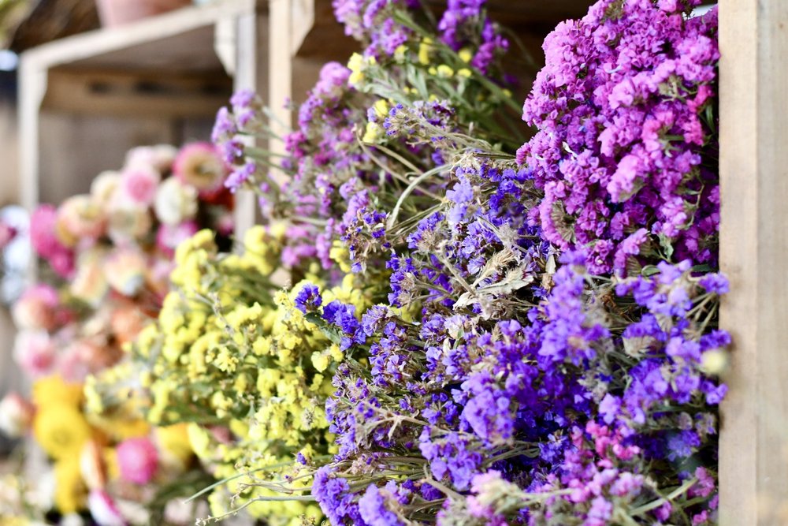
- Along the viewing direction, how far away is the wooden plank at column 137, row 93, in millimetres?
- Estimated at 1328 mm.
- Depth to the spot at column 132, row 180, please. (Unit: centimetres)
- It's 121.3 cm away.
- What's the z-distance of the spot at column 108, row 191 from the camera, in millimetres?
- It's roughly 1247 mm from the lens.
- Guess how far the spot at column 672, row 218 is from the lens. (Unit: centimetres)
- Approximately 76.1 cm.
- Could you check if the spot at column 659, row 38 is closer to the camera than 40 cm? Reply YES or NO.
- NO.
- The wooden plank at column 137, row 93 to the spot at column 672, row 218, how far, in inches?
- Around 28.7 in, point to point.
